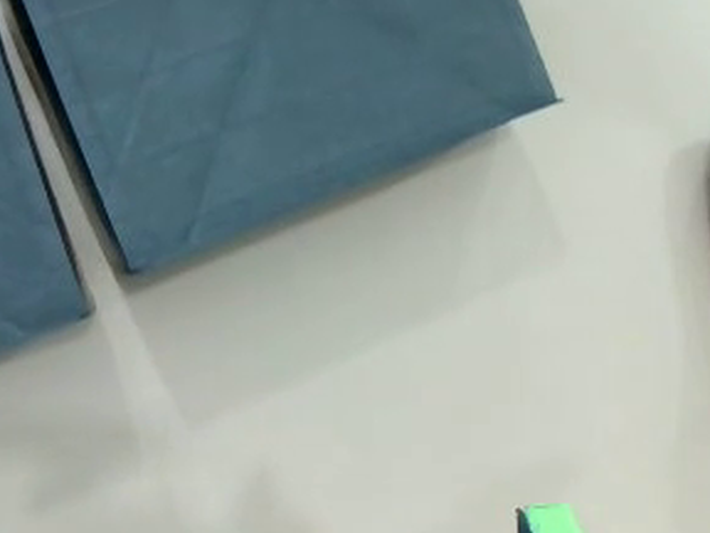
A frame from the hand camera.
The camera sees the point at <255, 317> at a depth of 42 cm.
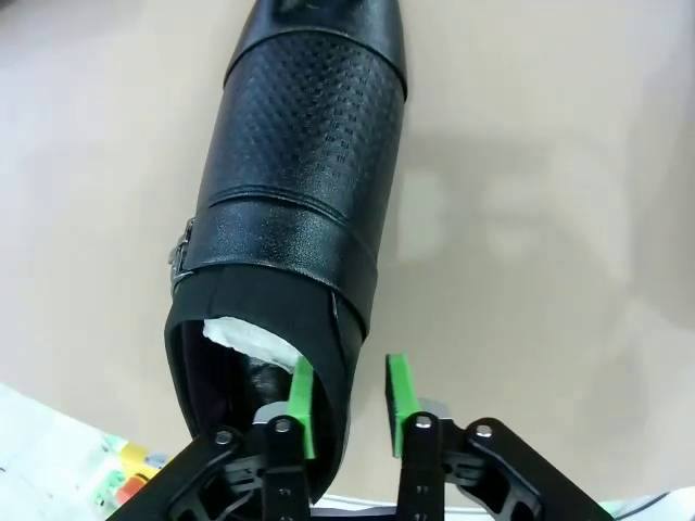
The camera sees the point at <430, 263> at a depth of 20 cm.
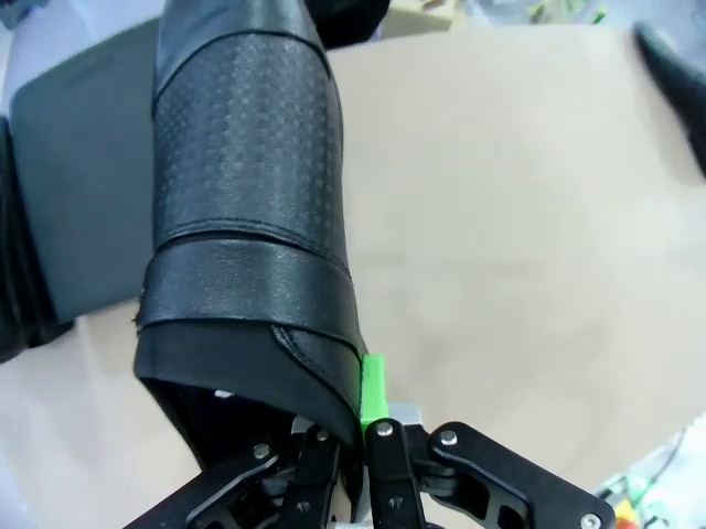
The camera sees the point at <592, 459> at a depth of 39 cm.
